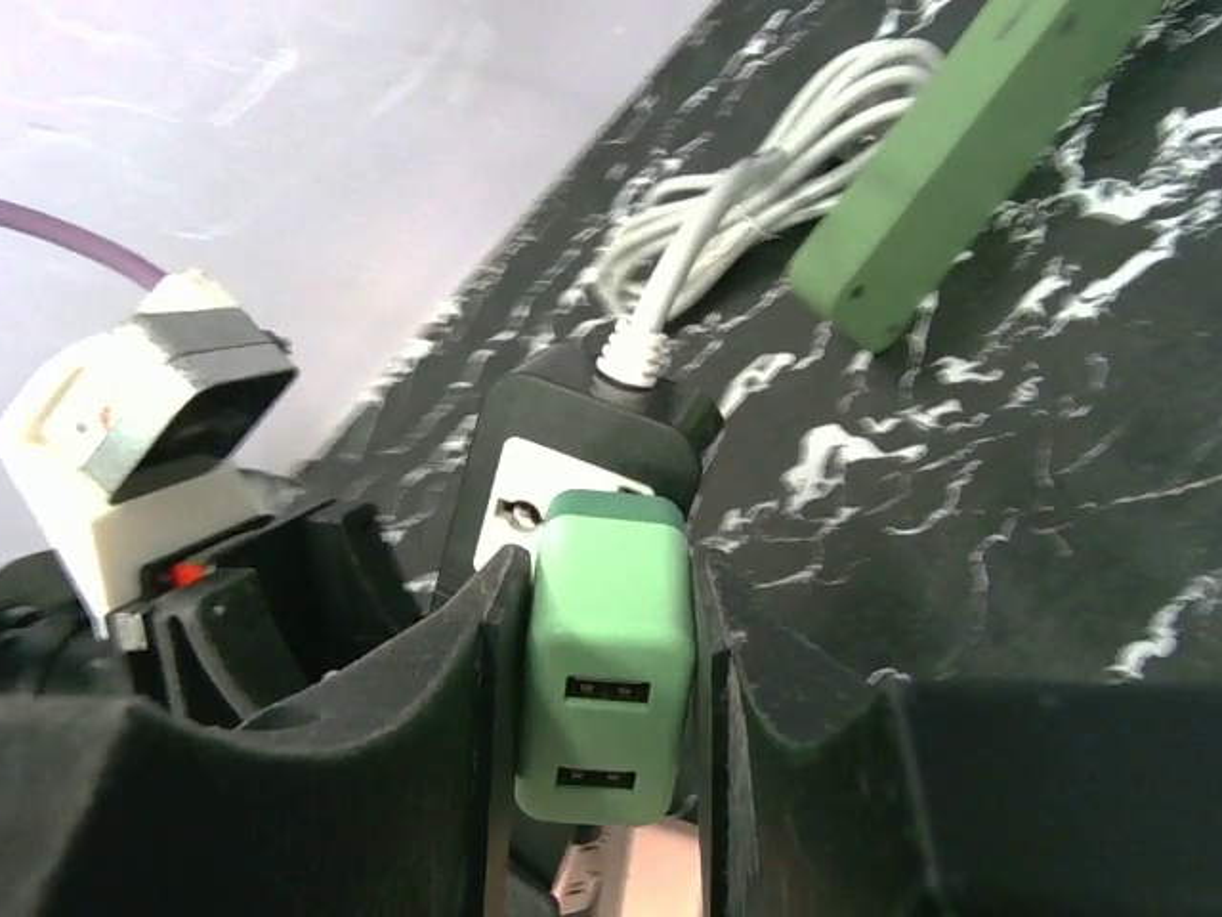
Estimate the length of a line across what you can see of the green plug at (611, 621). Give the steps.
Real span ~ 5.2 cm
Opposite edges: (599, 825), (620, 493)
Span in the image = sqrt((620 - 599)**2 + (825 - 493)**2) = 333 px
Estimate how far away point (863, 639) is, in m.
0.300
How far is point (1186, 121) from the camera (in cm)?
28.0
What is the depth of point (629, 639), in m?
0.117
